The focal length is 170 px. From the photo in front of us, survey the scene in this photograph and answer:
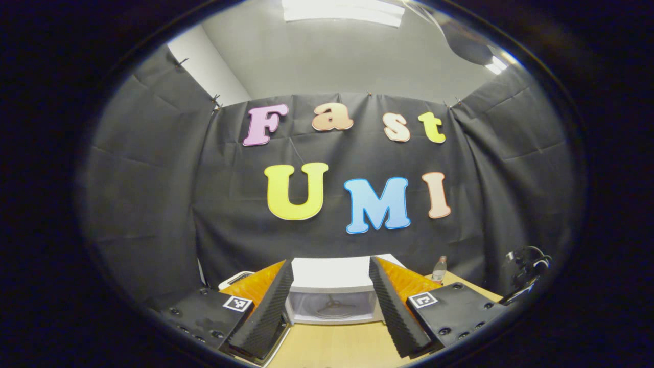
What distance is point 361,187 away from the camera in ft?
2.87

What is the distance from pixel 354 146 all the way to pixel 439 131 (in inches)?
29.07

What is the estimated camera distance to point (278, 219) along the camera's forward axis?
82.5cm

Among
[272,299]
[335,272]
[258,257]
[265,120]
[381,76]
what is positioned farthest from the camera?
[381,76]

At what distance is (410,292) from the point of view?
0.245ft

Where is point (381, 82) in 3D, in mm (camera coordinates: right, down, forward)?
(818, -1775, 1875)

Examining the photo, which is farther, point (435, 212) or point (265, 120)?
point (265, 120)

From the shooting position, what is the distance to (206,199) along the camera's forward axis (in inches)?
32.01

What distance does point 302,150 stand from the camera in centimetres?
94.3

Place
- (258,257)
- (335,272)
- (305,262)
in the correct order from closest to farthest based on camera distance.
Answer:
1. (335,272)
2. (305,262)
3. (258,257)

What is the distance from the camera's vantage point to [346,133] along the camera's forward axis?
958 mm

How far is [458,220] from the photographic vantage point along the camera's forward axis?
0.78 meters

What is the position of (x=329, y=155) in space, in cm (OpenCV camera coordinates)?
(1.4, -20.4, 92.3)

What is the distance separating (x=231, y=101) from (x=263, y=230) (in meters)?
2.14

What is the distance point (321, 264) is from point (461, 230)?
914 millimetres

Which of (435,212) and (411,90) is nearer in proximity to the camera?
(435,212)

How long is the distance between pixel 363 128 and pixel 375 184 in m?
0.42

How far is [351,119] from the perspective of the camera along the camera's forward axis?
0.97 metres

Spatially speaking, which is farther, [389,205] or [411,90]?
[411,90]

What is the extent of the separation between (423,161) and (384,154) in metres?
0.28

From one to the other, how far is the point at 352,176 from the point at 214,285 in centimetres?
127.2

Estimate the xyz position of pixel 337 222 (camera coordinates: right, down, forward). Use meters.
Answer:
(0.058, 0.209, 0.833)

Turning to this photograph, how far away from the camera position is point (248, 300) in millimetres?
67
